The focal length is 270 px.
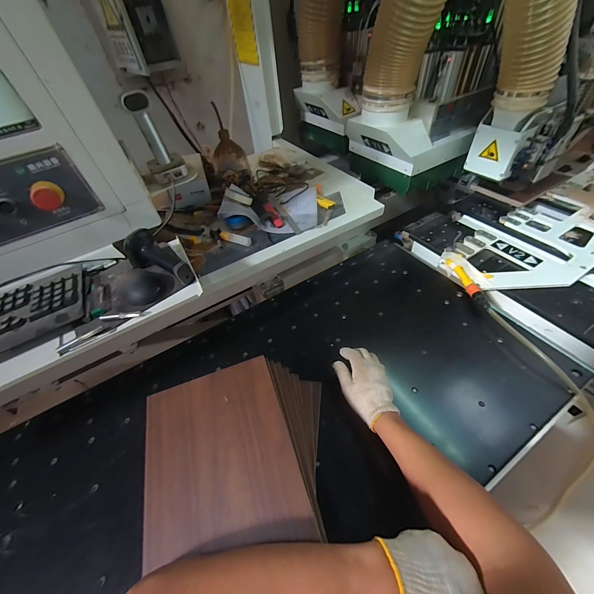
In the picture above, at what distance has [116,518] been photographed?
1.587 ft

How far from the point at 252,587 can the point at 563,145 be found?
1.35 m

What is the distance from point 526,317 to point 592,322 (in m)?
0.12

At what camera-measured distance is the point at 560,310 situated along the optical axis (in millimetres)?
683

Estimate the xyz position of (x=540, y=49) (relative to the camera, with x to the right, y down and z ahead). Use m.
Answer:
(0.610, -0.621, 0.677)

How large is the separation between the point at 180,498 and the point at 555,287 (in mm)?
967

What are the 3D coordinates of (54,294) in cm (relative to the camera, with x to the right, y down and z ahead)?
(-45.9, -0.5, 51.1)

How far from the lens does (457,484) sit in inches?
13.73

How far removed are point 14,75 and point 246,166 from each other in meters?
0.56

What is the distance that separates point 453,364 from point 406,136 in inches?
28.99

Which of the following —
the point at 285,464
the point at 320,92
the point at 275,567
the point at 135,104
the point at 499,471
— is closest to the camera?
the point at 275,567

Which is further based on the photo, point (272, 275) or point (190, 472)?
point (272, 275)

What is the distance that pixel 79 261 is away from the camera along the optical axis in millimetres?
583

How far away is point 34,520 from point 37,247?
0.52 meters

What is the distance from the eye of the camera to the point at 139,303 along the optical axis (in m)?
0.51

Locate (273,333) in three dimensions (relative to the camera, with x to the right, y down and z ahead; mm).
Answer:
(-61, 96, 714)

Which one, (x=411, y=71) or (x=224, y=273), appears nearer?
(x=224, y=273)

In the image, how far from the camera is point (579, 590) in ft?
2.47

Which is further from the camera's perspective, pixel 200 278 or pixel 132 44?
pixel 132 44

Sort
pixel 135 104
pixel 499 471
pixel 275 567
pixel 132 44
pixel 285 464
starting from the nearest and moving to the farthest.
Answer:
pixel 275 567 → pixel 285 464 → pixel 499 471 → pixel 135 104 → pixel 132 44

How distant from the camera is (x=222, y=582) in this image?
9.64 inches

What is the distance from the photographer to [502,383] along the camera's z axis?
1.861 ft

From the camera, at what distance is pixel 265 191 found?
3.005ft
